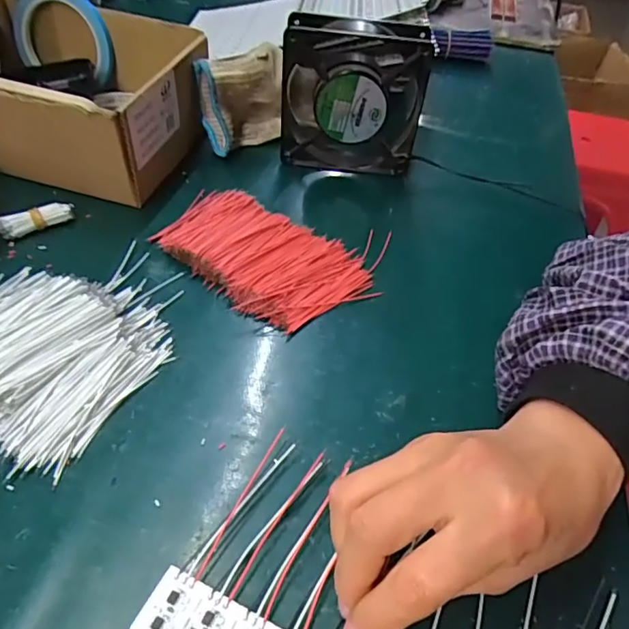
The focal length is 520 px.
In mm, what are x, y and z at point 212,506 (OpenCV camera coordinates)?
(-51, 96, 259)

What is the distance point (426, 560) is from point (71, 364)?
0.712ft

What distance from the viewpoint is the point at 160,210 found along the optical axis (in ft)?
1.398

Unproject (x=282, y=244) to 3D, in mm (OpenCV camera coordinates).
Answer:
(-24, -52, 383)

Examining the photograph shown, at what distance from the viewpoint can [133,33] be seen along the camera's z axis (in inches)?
18.81

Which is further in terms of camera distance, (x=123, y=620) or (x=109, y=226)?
(x=109, y=226)

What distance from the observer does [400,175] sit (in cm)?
47.8

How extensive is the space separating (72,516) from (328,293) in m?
0.202

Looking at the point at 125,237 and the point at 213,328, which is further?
the point at 125,237

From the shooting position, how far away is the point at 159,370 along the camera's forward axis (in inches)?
12.34

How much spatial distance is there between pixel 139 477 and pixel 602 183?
1.120m

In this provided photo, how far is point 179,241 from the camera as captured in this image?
37.5 cm

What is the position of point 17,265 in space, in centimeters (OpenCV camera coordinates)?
(-20.9, -3.4, 36.3)

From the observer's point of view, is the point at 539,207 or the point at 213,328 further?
the point at 539,207

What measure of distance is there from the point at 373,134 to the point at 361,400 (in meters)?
0.256

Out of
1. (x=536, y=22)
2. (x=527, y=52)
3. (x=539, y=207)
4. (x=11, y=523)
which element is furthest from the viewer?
(x=536, y=22)

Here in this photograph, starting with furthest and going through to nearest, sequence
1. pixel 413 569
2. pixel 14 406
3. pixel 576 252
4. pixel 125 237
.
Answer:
pixel 125 237 → pixel 576 252 → pixel 14 406 → pixel 413 569

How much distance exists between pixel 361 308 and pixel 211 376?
0.117 meters

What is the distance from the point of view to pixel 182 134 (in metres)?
0.444

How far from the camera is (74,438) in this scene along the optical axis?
0.275 metres

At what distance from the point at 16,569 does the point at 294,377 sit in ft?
0.549

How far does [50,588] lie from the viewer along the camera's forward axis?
22.8cm

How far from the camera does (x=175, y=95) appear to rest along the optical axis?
16.66 inches
